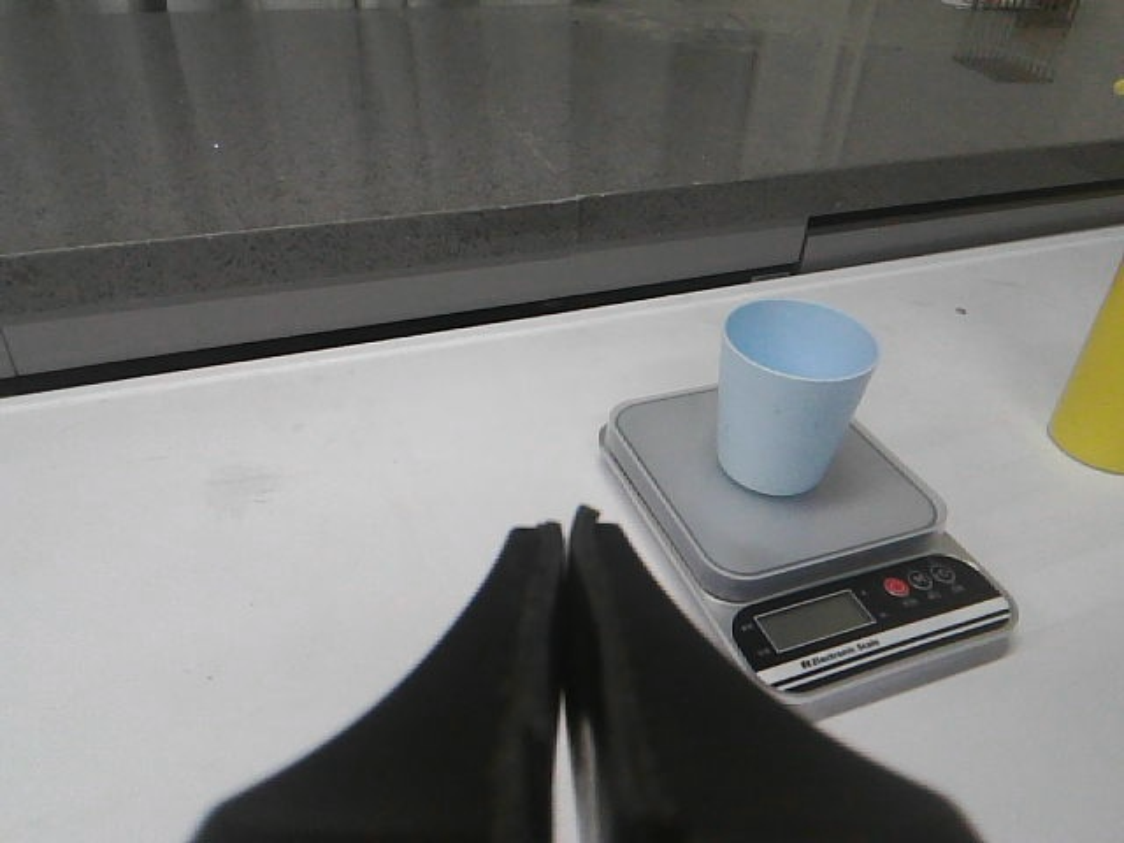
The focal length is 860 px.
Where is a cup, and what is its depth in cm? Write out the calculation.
Pixel: (798, 359)
Edges: (783, 494), (805, 302)
Size in pixels = sqrt((805 - 783)^2 + (494 - 302)^2) = 193 px
Actual size ≈ 10.1 cm
Depth = focal length * actual size / size in pixels = 860 * 10.1 / 193 = 45.0 cm
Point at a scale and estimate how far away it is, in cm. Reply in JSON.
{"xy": [836, 589], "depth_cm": 41.9}
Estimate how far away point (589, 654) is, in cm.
9.3
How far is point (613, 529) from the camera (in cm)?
11.7
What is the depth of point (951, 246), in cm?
80.2
